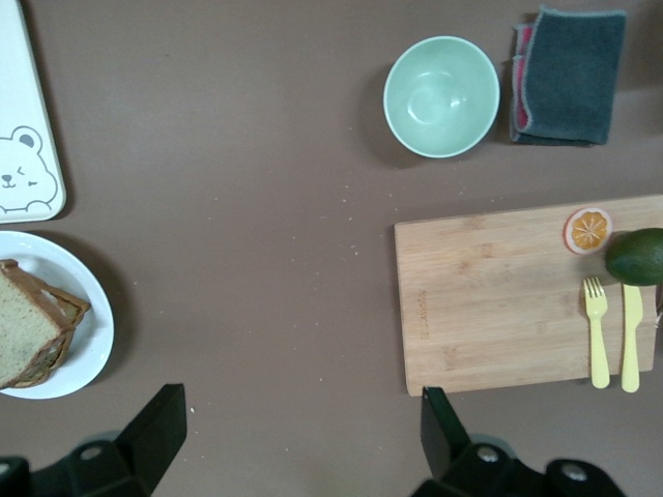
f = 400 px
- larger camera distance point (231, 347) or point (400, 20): Point (231, 347)
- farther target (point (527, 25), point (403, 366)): Point (403, 366)
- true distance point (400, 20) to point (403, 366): 16.9 in
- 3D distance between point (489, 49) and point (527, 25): 1.8 in
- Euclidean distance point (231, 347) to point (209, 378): 2.3 in
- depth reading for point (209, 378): 21.8 in
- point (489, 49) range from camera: 17.9 in
